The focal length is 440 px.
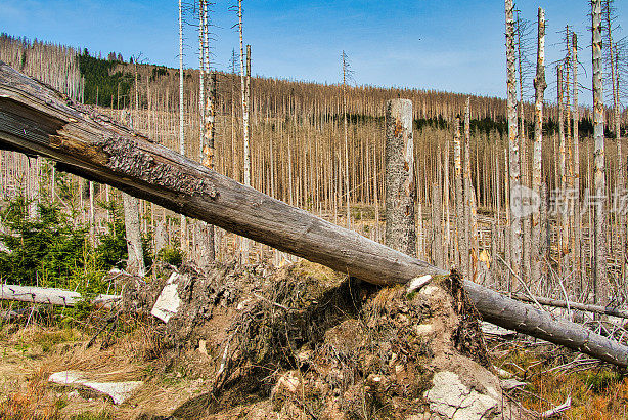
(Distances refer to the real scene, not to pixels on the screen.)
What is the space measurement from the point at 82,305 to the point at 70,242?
68.8 inches

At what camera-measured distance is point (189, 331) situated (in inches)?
231

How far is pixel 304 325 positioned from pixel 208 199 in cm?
227

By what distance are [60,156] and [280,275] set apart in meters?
3.25

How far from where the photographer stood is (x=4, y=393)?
464cm

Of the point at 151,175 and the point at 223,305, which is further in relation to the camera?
the point at 223,305

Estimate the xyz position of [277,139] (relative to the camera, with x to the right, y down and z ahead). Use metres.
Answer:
(-1.77, -3.45, 21.72)

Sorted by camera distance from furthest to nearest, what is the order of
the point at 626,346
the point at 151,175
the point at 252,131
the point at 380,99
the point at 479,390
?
the point at 380,99, the point at 252,131, the point at 626,346, the point at 479,390, the point at 151,175

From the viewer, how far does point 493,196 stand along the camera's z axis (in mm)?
23741

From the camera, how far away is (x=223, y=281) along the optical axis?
19.9 feet

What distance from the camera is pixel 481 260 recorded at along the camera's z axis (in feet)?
35.5

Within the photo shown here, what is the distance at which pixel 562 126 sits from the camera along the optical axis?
12.1 m

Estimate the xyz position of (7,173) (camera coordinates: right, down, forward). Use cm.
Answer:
(-1532, -183, 2264)

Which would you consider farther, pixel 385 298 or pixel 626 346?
pixel 626 346

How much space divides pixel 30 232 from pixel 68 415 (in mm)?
5299

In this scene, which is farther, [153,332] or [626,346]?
[153,332]

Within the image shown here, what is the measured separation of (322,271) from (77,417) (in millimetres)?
2761

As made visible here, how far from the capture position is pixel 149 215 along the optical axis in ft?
52.8

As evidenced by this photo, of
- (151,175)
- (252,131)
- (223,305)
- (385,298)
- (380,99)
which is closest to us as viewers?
(151,175)

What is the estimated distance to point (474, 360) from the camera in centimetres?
370

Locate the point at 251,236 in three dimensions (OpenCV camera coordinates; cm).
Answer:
(-45, 18, 317)

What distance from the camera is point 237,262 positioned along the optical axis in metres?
6.37

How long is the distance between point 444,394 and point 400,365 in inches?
17.6
